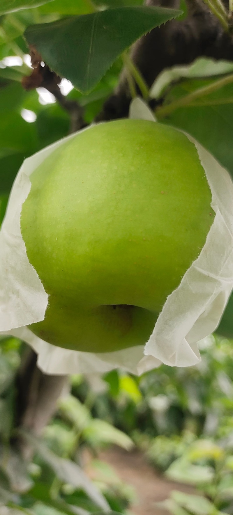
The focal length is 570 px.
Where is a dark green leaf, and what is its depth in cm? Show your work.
Pixel: (93, 40)
Edges: (43, 58), (179, 11)
Apparent span = √((179 − 43)² + (58 − 11)²) = 144 px
Real span ≈ 5.4 cm
Distance from the camera = focal length × real span ÷ apparent span = 570 × 5.4 ÷ 144 = 21.4 cm
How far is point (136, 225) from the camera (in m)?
0.204
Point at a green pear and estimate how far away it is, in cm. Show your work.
Pixel: (113, 230)
Edges: (76, 348), (150, 121)
Apparent span = √((150 − 76)² + (348 − 121)²) = 239 px
Real span ≈ 9.0 cm
Distance from the camera = focal length × real span ÷ apparent span = 570 × 9.0 ÷ 239 = 21.5 cm
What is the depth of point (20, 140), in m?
0.358
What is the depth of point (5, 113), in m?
0.358
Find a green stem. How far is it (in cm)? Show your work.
Pixel: (136, 76)
Edges: (123, 52), (148, 98)
Apparent span = √((148 − 123)² + (98 − 52)²) = 52 px
Real span ≈ 2.4 cm
Distance from the camera = focal length × real span ÷ apparent span = 570 × 2.4 ÷ 52 = 26.3 cm
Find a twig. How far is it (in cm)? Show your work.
Pixel: (54, 89)
Edges: (30, 48), (83, 127)
Apparent span = √((83 − 30)² + (127 − 48)²) = 95 px
Real span ≈ 4.7 cm
Distance from the camera = focal length × real span ÷ apparent span = 570 × 4.7 ÷ 95 = 28.2 cm
